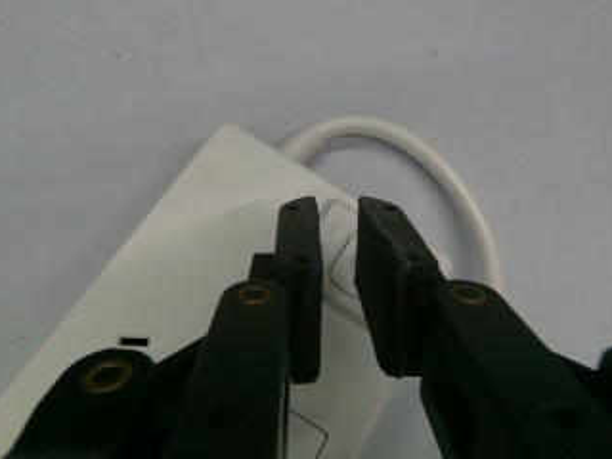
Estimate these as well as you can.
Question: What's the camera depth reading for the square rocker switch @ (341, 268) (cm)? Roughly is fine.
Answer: 12 cm

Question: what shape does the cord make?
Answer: It bends round in a curved arc.

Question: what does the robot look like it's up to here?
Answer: It looks like the gripper is reaching for the switch on a white power strip, probably to press it.

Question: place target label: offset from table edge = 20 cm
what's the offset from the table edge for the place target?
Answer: 20 cm

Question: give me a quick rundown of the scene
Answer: A black two-finger gripper is positioned over a white power strip on a plain pale surface. A white cord comes out of the end of the strip and loops off to the right. Nothing appears to be held between the fingers.

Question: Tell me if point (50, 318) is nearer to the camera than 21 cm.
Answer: yes

